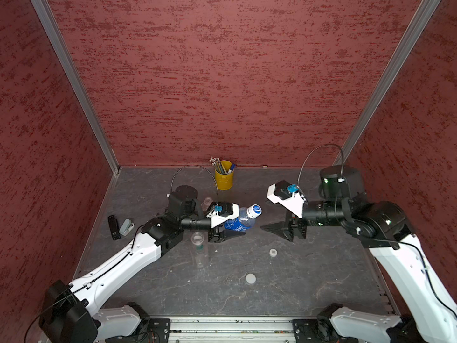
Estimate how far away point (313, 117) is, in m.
1.035
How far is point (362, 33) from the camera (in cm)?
77.9
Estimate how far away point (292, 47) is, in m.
0.811
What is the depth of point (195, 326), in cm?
77.0
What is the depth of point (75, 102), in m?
0.927
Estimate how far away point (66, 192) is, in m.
0.876
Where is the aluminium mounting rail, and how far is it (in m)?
(173, 332), 0.765 m
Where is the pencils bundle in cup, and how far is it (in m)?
(217, 163), 1.016 m
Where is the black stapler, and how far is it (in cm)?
(114, 225), 97.1 cm
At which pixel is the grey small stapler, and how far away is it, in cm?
(128, 226), 97.0 cm
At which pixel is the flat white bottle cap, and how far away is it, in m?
(251, 278), 0.867 m
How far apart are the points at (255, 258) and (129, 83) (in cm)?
85.5
